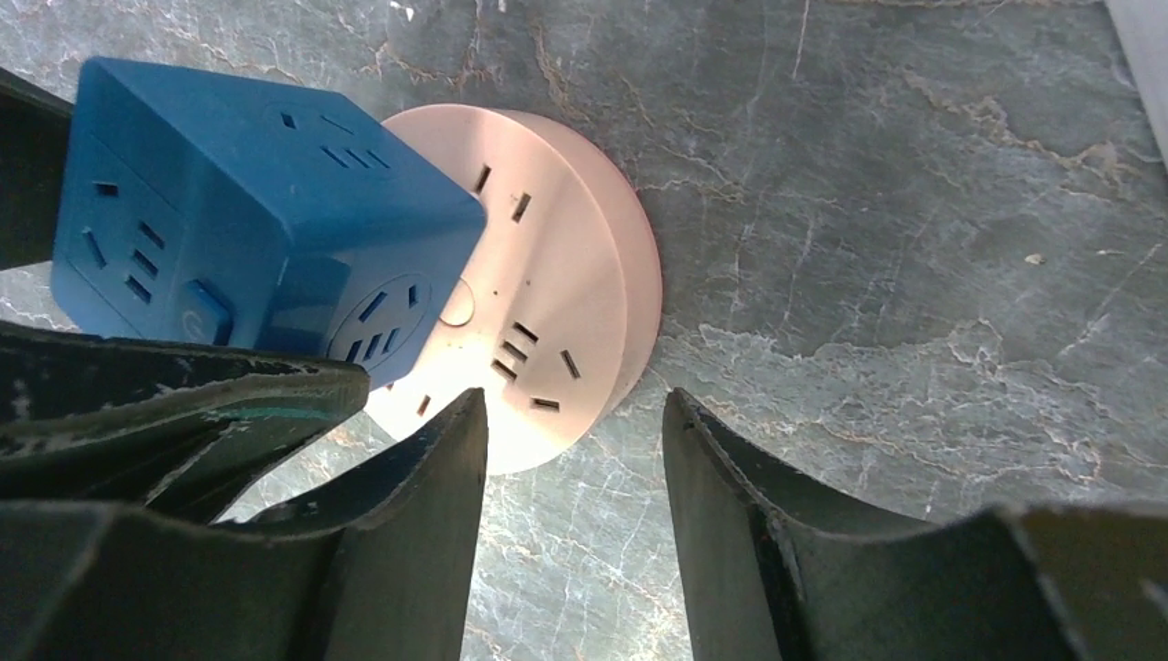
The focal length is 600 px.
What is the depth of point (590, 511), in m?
0.195
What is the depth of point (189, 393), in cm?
8.4
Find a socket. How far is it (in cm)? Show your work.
Pixel: (548, 320)
Opposite edges: (506, 472), (528, 115)
Size in the image = sqrt((528 - 506)**2 + (472 - 115)**2) = 358 px
Physical size ~ 9.4 cm
Distance = focal length * physical size / size in the image = 600 * 9.4 / 358 = 15.8 cm
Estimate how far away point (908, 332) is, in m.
0.145
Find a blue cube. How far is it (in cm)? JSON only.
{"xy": [265, 230], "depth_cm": 9.8}
